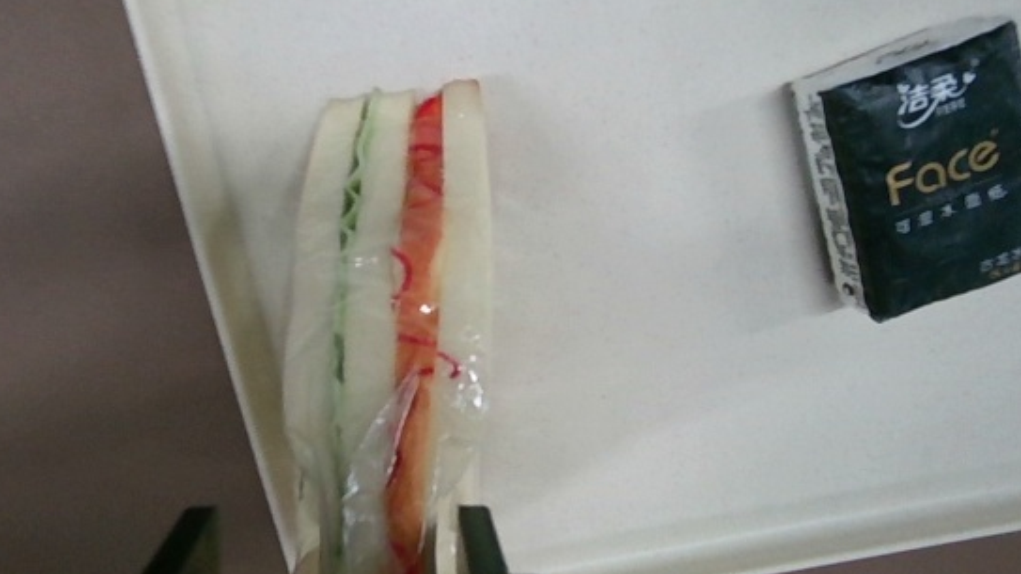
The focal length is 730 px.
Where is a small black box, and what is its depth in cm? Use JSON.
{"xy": [916, 132], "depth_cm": 20.5}
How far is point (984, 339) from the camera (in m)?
0.25
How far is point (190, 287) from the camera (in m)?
0.24
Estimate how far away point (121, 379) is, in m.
0.25
